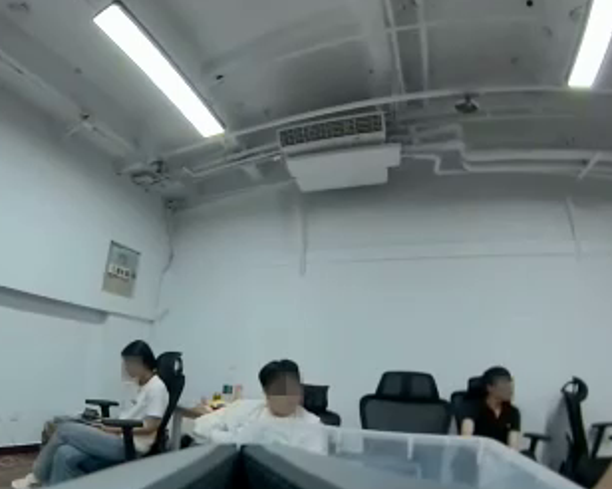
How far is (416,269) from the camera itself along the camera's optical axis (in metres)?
2.754

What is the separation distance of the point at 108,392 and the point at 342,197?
3.188 m

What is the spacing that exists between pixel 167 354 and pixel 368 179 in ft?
7.511

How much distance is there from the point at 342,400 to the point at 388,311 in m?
0.884

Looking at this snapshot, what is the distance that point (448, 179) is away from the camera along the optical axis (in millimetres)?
2994

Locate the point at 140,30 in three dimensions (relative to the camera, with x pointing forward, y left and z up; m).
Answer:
(1.367, 0.836, 1.243)

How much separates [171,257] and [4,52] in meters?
2.671

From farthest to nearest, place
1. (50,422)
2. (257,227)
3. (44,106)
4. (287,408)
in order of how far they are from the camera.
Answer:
(257,227)
(44,106)
(50,422)
(287,408)

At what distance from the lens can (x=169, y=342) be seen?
295.2 centimetres

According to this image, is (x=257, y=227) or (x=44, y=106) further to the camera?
(x=257, y=227)

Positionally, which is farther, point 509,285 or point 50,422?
point 509,285

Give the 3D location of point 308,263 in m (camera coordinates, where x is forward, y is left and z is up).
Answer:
(2.987, -0.033, -0.184)

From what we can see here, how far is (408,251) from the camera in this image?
9.287ft

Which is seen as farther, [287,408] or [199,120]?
[199,120]

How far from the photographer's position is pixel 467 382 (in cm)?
208.9

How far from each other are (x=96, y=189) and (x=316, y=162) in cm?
214.8

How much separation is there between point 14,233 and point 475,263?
3928 mm

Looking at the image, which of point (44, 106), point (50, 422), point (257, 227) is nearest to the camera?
point (50, 422)

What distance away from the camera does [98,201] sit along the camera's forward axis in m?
2.548

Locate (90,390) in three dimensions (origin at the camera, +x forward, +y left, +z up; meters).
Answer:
(2.181, 2.060, -1.400)

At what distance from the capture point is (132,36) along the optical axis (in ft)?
4.551

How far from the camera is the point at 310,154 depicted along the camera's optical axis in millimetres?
2607

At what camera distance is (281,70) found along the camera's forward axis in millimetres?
2418
